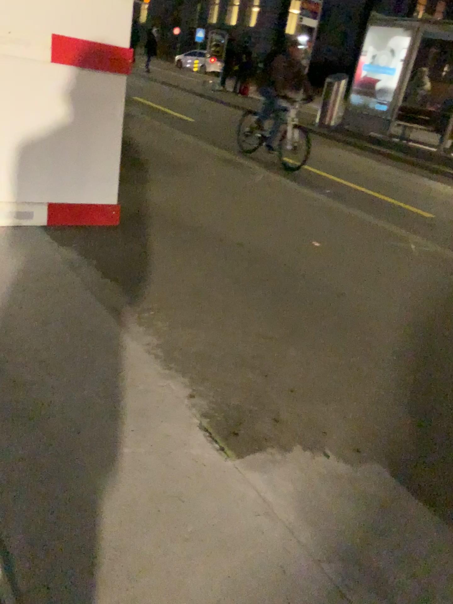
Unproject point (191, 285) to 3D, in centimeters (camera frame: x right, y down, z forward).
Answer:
(-19, -6, 280)

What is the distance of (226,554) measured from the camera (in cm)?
128

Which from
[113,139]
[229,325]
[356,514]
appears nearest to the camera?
[356,514]

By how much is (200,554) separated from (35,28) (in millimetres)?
2776

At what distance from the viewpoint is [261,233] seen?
400 centimetres

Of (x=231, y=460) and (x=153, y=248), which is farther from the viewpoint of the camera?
(x=153, y=248)

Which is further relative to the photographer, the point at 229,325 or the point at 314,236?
the point at 314,236

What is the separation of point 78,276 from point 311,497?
169 cm

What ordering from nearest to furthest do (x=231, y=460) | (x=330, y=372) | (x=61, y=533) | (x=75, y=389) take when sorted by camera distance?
(x=61, y=533) → (x=231, y=460) → (x=75, y=389) → (x=330, y=372)

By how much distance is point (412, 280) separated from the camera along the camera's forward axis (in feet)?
12.1

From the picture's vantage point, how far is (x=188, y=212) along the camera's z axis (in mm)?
4121

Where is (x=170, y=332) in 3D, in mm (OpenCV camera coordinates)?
(-254, 170, 2270)

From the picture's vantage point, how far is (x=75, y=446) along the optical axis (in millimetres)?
1515

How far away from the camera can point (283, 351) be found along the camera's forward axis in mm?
2330

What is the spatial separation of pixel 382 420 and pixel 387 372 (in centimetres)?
40

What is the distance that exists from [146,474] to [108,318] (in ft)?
3.12

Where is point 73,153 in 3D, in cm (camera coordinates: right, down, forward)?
(-96, -89, 313)

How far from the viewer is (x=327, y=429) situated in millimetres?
1856

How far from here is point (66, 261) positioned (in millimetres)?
2787

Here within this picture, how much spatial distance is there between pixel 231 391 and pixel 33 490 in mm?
826

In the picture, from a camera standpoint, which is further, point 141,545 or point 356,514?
point 356,514

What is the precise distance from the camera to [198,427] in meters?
1.72

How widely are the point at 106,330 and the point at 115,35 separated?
73.6 inches
